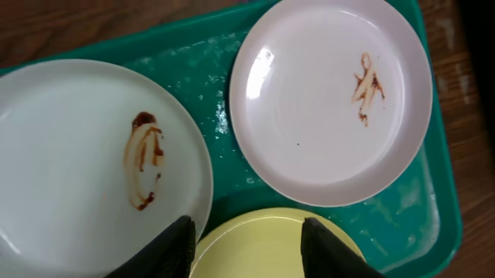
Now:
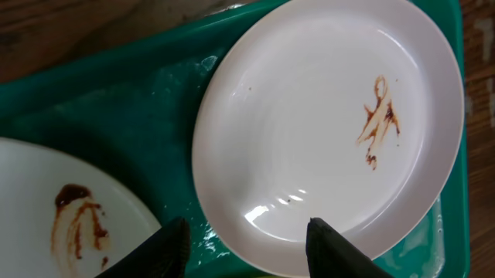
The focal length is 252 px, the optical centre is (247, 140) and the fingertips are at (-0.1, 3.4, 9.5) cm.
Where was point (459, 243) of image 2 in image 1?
[451, 211]
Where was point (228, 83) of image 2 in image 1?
[254, 51]
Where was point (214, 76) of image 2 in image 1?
[243, 44]
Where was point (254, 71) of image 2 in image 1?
[271, 43]
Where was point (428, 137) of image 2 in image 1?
[408, 104]
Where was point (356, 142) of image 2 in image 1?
[349, 101]
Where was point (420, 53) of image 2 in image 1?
[395, 39]
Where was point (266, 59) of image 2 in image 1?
[279, 36]
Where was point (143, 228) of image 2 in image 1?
[189, 154]
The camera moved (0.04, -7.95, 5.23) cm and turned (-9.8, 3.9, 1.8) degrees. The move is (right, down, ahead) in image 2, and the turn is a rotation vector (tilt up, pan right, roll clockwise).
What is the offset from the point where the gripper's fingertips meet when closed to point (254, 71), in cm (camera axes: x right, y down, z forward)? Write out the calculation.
Same point in image 1: (271, 43)
Lens distortion: small
Without the rotation = (271, 43) rotated by (9.8, -3.9, -1.8) degrees = (251, -11)
Shift in y = -11 - 71 = -82 px
Pixels from centre = -11 - 140 = -151 px
Depth = (focal length · move down - pixels from centre · move ahead) / shift = (252 · (-7.95) - (-151) · 5.23) / (-82) = (-2003.4 - (-789.73)) / (-82) = -1213.67 / (-82) = 14.8 cm
Right of the camera = (x - centre x) · depth / focal length = (254 - 247) · 14.8 / 252 = 0.4 cm
Down from the camera = (y - centre y) · depth / focal length = (71 - 140) · 14.8 / 252 = -4.1 cm
From the fingertips = (right, down, depth) - fingertips = (0.4, -4.1, 14.8) - (-0.1, 3.4, 9.5) = (0.5, -7.5, 5.3) cm
Would the fingertips close on that exact spot? no
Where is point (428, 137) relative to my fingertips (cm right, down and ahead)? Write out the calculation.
Same point in image 1: (408, 104)
Lens distortion: small
Without the rotation = (408, 104) rotated by (9.8, -3.9, -1.8) degrees = (389, 56)
Shift in y = 56 - 137 = -81 px
Pixels from centre = 56 - 140 = -84 px
Depth = (focal length · move down - pixels from centre · move ahead) / shift = (252 · (-7.95) - (-84) · 5.23) / (-81) = (-2003.4 - (-439.32)) / (-81) = -1564.08 / (-81) = 19.3 cm
Right of the camera = (x - centre x) · depth / focal length = (428 - 247) · 19.3 / 252 = 13.9 cm
Down from the camera = (y - centre y) · depth / focal length = (137 - 140) · 19.3 / 252 = -0.2 cm
From the fingertips = (right, down, depth) - fingertips = (13.9, -0.2, 19.3) - (-0.1, 3.4, 9.5) = (14.0, -3.6, 9.8) cm
Would the fingertips close on that exact spot? no
